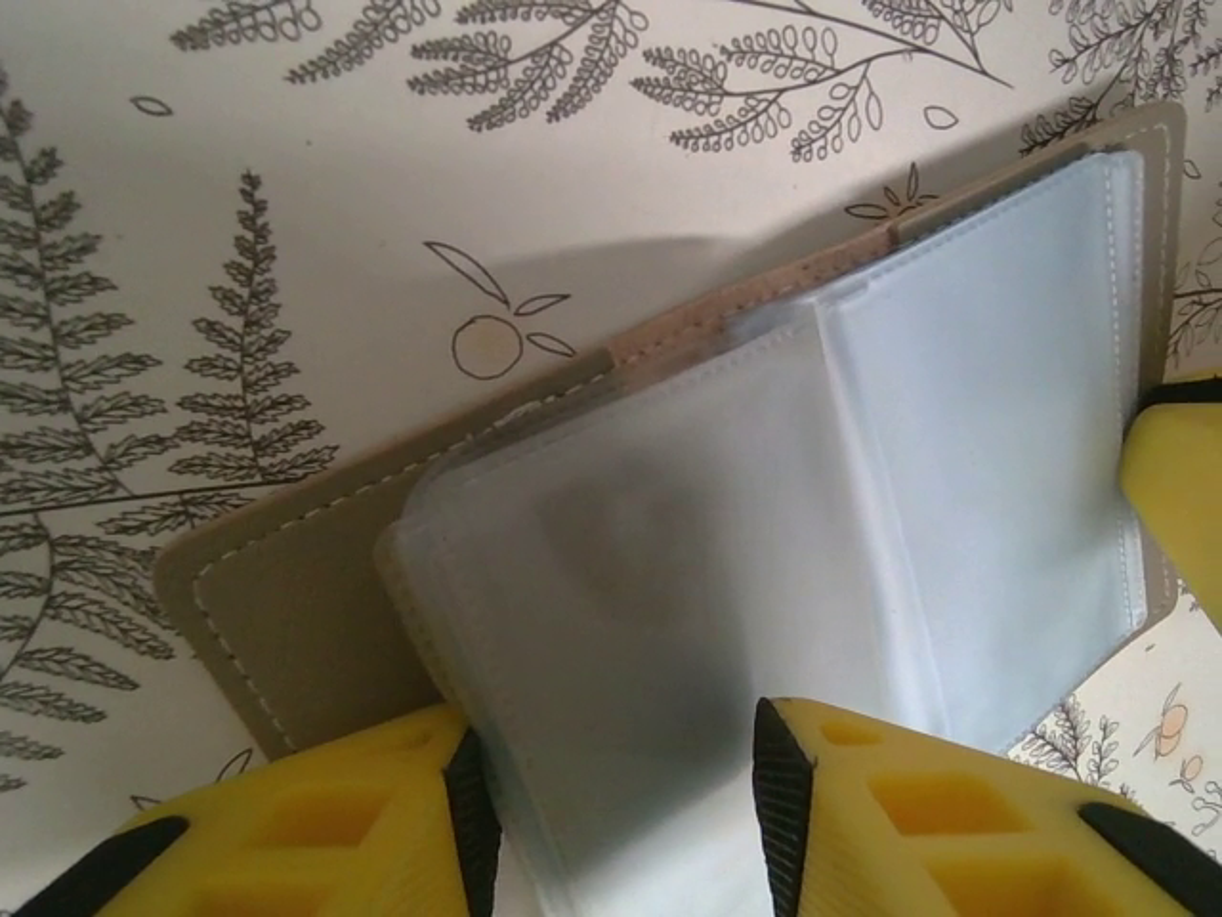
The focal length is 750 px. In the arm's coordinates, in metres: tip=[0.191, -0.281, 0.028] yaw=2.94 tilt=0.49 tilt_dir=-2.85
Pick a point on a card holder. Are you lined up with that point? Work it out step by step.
Card holder: pixel (764, 499)
Going straight down, the gripper lands at: (622, 721)
Gap right in the picture ≈ 0.022 m
Gap up in the picture ≈ 0.026 m
Picture right, in the arm's axes = (cos(yaw), sin(yaw)) = (cos(2.94), sin(2.94)) = (-0.980, 0.200)
Picture up, in the arm's axes = (-sin(yaw), cos(yaw)) = (-0.200, -0.980)
Move = gap right · picture right + gap up · picture up = 0.022 · (-0.980, 0.200) + 0.026 · (-0.200, -0.980) = (-0.027, -0.021) m
Target = tip + move = (0.191, -0.281) + (-0.027, -0.021) = (0.164, -0.302) m
Distance to move = √((-0.027)² + (-0.021)²) = 0.034 m
Lined up (within 0.02 m)? 0.034 ≥ 0.02, so no
